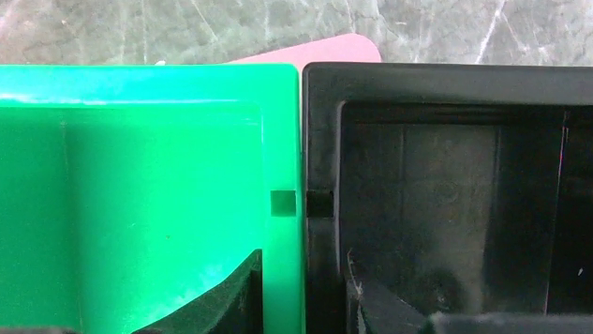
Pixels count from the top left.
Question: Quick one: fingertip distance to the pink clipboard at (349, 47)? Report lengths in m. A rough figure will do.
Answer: 0.10 metres.

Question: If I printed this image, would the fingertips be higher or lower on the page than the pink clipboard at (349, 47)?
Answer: Lower.

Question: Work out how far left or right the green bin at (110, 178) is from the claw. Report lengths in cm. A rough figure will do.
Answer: Left 9 centimetres.

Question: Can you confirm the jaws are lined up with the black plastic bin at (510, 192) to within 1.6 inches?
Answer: No.

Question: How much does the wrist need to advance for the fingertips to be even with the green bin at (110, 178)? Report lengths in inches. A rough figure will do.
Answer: 2 inches.

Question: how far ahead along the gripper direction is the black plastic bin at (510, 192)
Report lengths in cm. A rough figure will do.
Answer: 4 centimetres.

